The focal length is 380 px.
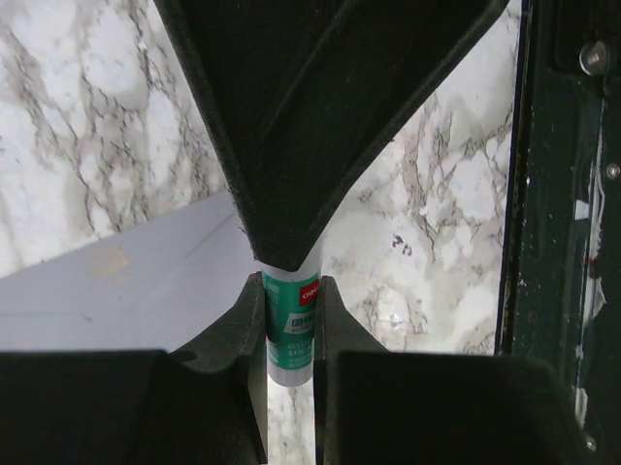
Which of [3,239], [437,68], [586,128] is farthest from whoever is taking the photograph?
[586,128]

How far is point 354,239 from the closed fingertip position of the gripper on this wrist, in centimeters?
17.3

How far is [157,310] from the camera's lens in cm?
30.3

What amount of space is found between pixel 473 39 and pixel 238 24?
0.147 feet

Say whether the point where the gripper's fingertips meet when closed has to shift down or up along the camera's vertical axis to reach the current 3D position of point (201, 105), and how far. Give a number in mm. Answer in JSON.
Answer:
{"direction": "up", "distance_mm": 46}

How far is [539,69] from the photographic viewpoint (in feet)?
1.06

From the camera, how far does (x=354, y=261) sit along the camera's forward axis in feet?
1.04

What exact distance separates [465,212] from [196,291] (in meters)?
0.23

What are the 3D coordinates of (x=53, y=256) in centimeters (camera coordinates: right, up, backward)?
(-20.6, -1.5, -29.8)

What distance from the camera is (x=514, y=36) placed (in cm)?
32.3

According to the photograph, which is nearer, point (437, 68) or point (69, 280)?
point (437, 68)

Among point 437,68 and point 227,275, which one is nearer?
point 437,68

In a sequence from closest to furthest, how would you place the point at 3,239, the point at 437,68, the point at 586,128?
the point at 437,68, the point at 3,239, the point at 586,128

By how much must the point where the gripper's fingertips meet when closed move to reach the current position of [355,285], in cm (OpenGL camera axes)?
(4.2, -2.1, -16.8)

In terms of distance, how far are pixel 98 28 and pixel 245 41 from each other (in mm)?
303

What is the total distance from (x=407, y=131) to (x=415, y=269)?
117 mm

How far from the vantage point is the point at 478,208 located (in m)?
0.32

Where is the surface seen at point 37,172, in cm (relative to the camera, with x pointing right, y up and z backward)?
(-21.8, 5.1, -29.6)

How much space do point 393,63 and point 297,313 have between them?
81mm

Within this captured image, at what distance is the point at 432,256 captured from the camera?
322 mm

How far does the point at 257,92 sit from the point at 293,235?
39 mm

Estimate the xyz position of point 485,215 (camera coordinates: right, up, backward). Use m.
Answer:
(0.147, 0.019, -0.324)

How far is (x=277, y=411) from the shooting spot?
1.032ft

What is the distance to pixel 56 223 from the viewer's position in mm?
298

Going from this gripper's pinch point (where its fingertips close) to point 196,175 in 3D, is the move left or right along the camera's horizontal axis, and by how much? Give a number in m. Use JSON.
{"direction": "left", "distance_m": 0.088}

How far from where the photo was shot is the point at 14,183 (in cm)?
29.5
